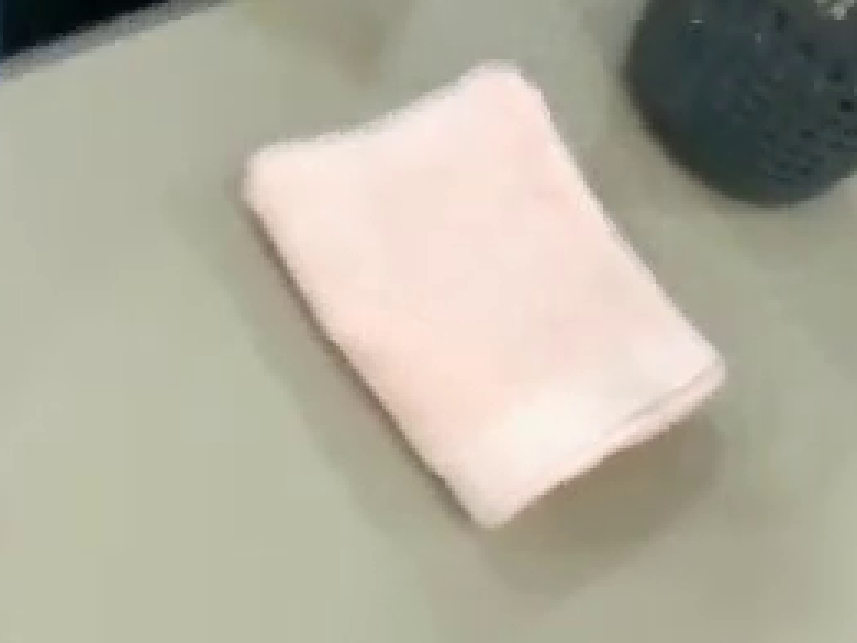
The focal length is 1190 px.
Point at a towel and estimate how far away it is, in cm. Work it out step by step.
Position in the image: (479, 285)
Edges: (370, 123), (599, 462)
Size in the image = √((599 - 370)² + (462 - 123)²) = 409 px
Real size ≈ 24.0 cm
Depth = focal length × real size / size in the image = 1190 × 24.0 / 409 = 69.8 cm
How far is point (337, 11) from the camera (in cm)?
78.6
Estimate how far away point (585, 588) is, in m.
0.690
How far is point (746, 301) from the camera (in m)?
0.805
